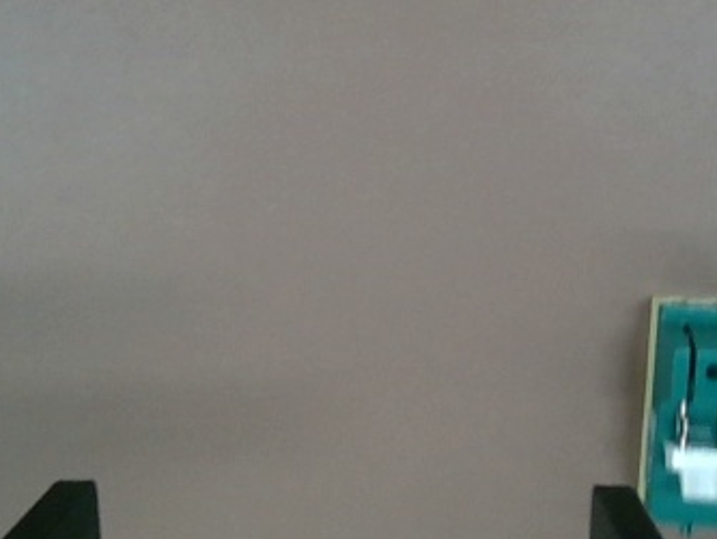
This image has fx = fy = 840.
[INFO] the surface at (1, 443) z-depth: 20 in.
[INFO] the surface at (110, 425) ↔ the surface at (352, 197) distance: 8 in.
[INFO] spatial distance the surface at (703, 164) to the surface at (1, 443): 17 in.
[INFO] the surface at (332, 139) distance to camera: 18 in.
